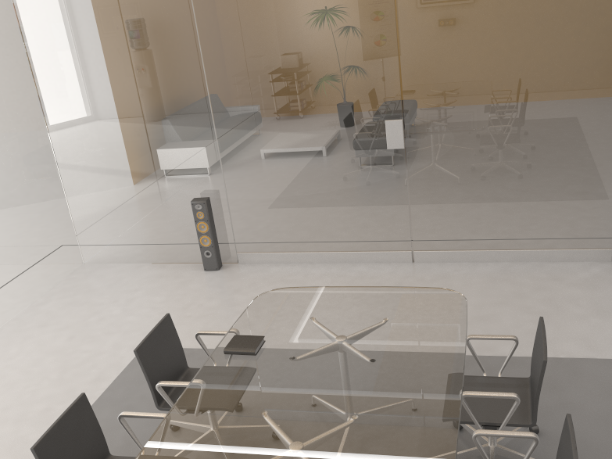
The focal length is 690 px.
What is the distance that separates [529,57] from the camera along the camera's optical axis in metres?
5.39

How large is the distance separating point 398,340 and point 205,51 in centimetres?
349

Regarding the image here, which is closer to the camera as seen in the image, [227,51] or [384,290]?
[384,290]

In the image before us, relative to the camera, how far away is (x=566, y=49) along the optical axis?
209 inches

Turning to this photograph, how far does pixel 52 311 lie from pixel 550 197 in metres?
4.47

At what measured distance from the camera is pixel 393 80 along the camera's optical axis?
574 cm

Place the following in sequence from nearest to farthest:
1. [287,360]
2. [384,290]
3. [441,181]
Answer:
1. [287,360]
2. [384,290]
3. [441,181]

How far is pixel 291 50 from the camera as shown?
19.3ft

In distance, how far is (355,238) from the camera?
6362mm

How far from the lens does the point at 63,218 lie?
276 inches

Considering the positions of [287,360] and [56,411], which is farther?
[56,411]

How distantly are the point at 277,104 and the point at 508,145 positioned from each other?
6.57 ft

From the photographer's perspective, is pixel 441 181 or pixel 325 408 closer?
pixel 325 408

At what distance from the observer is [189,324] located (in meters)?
5.71

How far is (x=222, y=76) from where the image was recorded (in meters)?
6.12

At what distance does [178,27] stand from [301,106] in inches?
49.1

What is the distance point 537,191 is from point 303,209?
2.07 meters

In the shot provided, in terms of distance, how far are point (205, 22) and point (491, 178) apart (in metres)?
2.76

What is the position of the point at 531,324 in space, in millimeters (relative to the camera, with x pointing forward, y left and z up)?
(5021, -1667, -698)

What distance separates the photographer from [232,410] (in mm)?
3252

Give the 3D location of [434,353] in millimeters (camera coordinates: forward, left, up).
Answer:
(3488, -658, -630)

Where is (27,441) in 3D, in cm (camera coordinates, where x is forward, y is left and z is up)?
(449, 178, -136)

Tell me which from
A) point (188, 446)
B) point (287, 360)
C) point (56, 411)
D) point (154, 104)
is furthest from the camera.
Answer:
point (154, 104)
